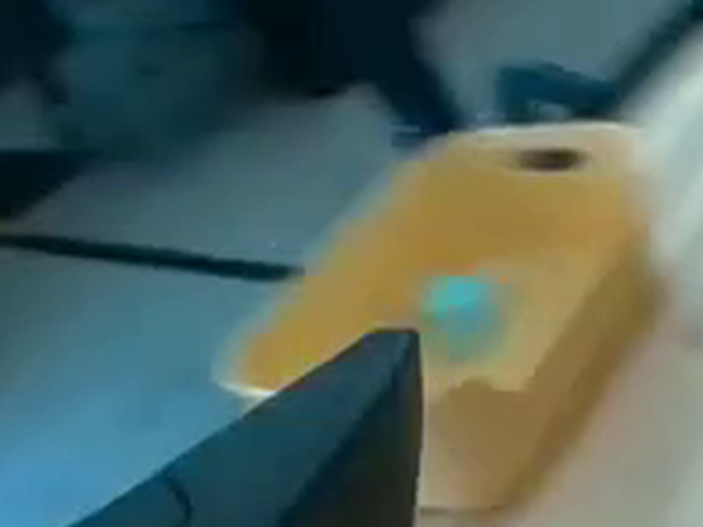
Prompt: Could you estimate how far the point at (87, 177) is from the camera? Round it.
Response: 4.0 m.

Prompt: Please verify whether the lens is less than 9 m from the point at (288, 37).
Response: Yes.

Prompt: Compare the point at (331, 51) with the point at (435, 449): which one is closer to the camera?
Response: The point at (435, 449).

